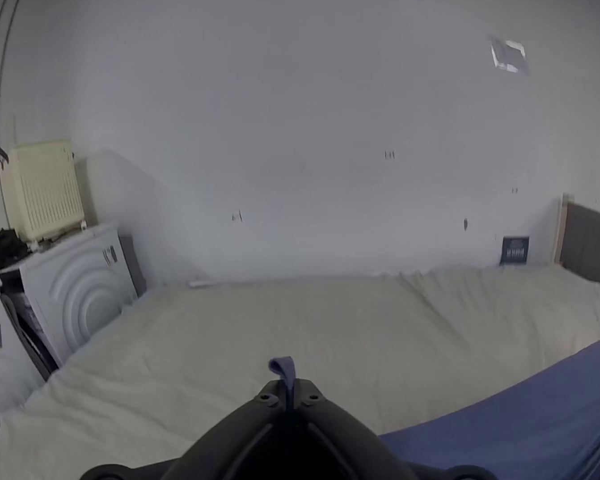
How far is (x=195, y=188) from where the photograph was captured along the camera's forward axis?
1061mm

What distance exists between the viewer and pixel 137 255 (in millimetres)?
1199

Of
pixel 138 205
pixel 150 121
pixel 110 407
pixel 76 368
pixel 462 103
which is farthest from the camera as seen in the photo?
pixel 138 205

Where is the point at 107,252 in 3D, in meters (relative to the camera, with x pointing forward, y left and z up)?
(0.940, 0.874, -0.032)

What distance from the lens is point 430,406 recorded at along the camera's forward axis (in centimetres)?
37.2

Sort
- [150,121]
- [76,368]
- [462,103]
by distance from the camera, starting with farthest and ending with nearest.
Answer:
[150,121] → [462,103] → [76,368]

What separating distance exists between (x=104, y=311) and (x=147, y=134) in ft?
2.749

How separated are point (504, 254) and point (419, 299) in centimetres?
63.9

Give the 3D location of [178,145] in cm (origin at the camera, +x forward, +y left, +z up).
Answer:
(101.3, 53.2, 43.7)

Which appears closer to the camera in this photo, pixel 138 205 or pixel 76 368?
pixel 76 368

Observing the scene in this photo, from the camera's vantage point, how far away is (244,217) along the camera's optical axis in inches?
42.25

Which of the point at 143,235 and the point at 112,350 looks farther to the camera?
the point at 143,235

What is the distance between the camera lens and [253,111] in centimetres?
94.4

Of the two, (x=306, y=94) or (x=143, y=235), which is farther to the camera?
(x=143, y=235)

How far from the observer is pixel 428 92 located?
0.837m

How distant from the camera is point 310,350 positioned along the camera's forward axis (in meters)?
0.579

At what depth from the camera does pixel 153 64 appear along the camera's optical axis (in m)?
0.903

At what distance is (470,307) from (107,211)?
1710mm

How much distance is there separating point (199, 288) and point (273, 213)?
1.439 ft

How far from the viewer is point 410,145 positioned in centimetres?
91.0

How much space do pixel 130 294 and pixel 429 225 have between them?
1423 mm

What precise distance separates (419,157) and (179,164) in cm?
101.3

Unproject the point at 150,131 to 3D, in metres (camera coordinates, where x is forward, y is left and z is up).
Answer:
(1.003, 0.688, 0.533)
